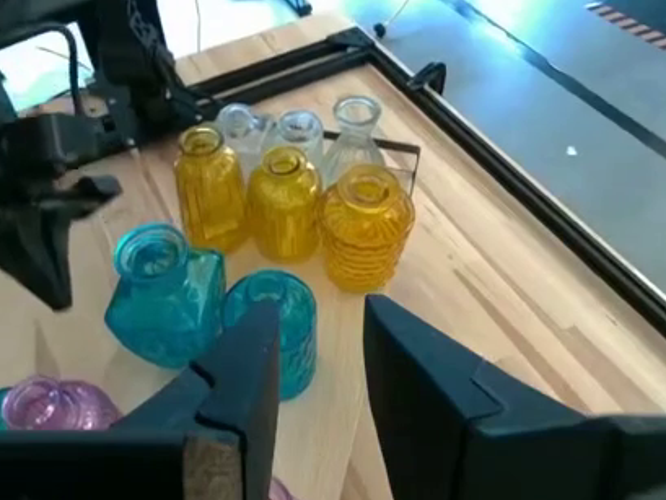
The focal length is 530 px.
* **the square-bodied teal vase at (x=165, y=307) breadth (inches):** 2.7
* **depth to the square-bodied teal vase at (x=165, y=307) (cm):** 32.8
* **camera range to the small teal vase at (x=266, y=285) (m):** 0.339
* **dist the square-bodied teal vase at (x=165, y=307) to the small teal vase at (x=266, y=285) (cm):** 6.5
